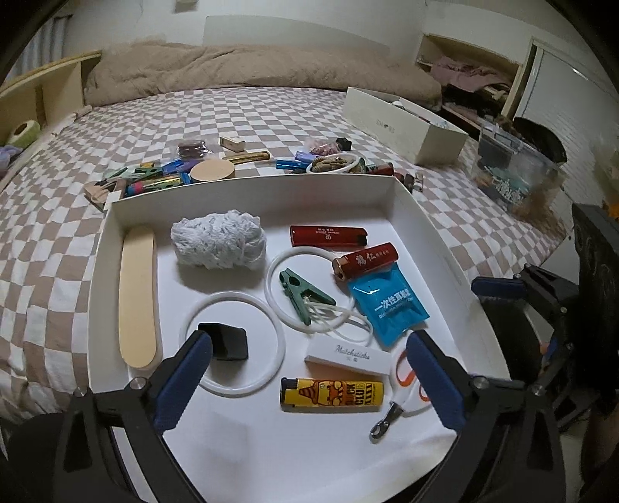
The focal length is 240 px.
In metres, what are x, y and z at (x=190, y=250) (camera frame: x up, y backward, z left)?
(0.011, -0.172, 0.092)

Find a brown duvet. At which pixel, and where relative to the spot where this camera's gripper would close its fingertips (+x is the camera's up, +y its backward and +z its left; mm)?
[251,70], offset (901, -641, 246)

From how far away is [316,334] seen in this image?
6.61 inches

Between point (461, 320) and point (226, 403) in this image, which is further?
point (461, 320)

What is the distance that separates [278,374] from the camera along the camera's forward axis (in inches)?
6.39

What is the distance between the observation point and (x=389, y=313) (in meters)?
0.197

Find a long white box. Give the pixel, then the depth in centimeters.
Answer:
(406, 124), 46.9 centimeters

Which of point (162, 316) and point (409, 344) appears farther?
point (162, 316)

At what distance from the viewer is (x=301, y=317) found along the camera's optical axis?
185mm

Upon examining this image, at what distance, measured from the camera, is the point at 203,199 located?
0.202m

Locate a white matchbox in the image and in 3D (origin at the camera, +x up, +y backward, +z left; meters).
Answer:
(348, 358), at (-0.068, -0.161, -0.030)

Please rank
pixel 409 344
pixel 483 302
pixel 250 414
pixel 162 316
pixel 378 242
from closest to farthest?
pixel 409 344 → pixel 250 414 → pixel 162 316 → pixel 483 302 → pixel 378 242

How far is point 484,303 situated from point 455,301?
0.109ft

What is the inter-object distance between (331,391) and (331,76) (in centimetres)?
121.3

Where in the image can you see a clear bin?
[514, 170]

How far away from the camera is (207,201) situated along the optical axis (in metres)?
0.205

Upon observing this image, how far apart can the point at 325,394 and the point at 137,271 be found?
0.593 ft

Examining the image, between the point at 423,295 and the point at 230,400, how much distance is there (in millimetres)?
214

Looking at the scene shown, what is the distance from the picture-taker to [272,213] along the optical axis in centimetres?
24.2

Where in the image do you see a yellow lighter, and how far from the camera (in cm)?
(332, 393), 15.1 cm

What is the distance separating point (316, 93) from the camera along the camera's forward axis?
843 mm

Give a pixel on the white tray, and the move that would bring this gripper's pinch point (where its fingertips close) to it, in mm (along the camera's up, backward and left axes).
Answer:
[247, 194], offset (103, -86, 57)

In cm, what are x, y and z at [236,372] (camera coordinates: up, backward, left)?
(-7.9, -15.7, 5.2)
